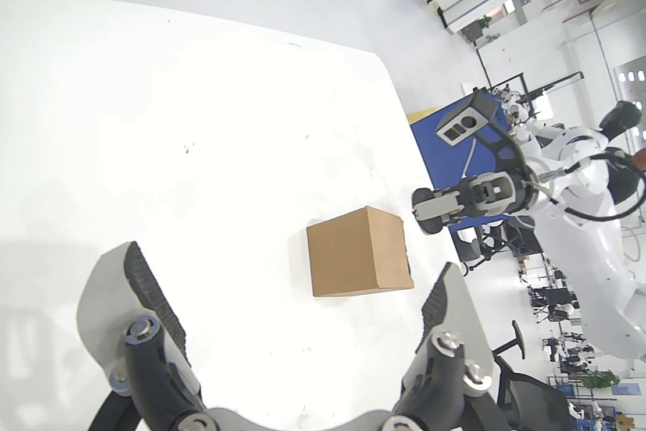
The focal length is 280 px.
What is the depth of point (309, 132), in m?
0.370
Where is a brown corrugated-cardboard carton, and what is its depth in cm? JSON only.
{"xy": [356, 251], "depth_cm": 27.6}
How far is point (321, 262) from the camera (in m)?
0.305
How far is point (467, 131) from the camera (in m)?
0.340
